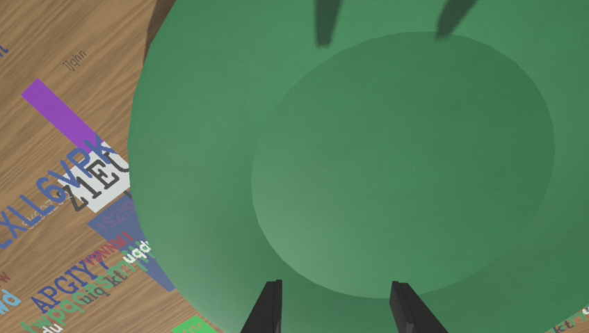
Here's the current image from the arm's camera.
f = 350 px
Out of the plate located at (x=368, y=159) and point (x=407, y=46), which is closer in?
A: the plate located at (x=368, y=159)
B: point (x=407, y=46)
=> B
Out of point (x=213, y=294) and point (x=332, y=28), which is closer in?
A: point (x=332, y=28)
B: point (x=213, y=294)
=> A
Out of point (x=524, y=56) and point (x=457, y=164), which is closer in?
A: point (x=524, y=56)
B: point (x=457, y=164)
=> A
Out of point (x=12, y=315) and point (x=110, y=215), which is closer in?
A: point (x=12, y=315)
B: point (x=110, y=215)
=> B
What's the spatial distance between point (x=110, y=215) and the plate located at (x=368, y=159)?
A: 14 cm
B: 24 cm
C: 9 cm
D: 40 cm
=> A
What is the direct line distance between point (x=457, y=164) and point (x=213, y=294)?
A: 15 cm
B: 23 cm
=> A
